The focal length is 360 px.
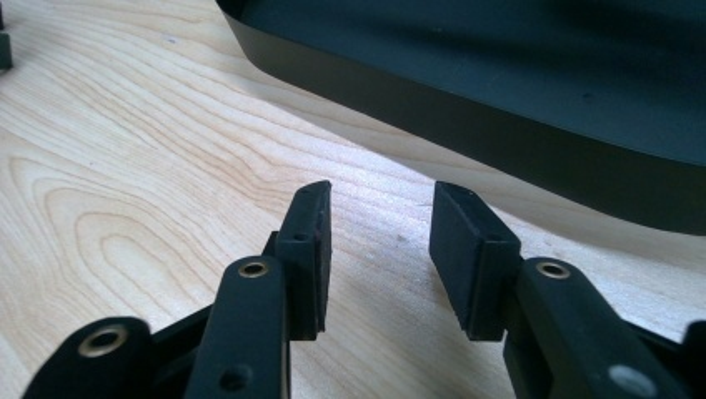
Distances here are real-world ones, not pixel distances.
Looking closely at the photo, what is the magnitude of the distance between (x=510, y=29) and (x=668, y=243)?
0.348ft

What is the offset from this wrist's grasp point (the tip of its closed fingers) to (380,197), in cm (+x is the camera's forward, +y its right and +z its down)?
(1.9, 0.1, -0.7)

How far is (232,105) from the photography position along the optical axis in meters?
0.18

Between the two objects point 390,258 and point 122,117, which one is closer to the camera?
point 390,258

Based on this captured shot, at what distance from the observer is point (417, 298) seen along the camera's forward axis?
0.11 m

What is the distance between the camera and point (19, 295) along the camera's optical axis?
142 millimetres

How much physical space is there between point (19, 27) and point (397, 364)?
0.37 meters

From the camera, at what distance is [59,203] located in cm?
16.5

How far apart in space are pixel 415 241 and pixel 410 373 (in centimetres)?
4.0

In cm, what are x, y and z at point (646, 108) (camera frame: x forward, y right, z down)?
(12.5, 10.2, -3.1)

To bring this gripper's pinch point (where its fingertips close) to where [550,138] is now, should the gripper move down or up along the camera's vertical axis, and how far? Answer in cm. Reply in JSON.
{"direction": "up", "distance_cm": 2.3}

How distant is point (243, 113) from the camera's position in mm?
171

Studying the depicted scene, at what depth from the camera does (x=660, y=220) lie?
103 mm

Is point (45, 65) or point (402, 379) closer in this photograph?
point (402, 379)

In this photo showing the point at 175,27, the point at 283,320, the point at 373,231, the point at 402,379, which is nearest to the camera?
the point at 283,320

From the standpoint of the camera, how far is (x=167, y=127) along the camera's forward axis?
178 millimetres

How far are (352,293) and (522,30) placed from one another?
13.4 cm

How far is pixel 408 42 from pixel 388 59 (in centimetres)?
1.3

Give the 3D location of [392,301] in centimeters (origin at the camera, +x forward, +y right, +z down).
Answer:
(11.2, 1.2, 3.2)

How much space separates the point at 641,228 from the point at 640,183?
0.02m

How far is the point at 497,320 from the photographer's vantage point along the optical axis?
0.08m

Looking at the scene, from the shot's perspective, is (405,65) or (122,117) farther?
(122,117)

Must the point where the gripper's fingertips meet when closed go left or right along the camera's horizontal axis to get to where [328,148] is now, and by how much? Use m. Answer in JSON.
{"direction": "left", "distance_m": 0.018}

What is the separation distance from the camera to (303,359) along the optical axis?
0.11 m

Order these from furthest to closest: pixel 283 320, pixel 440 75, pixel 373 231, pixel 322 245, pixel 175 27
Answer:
pixel 175 27, pixel 440 75, pixel 373 231, pixel 322 245, pixel 283 320

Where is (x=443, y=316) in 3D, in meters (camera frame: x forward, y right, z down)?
(0.106, 0.027, 0.035)

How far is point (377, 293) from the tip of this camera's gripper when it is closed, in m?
0.02
